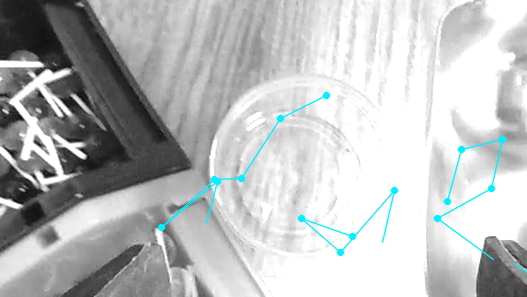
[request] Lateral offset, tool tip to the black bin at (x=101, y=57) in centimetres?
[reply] left by 11.0
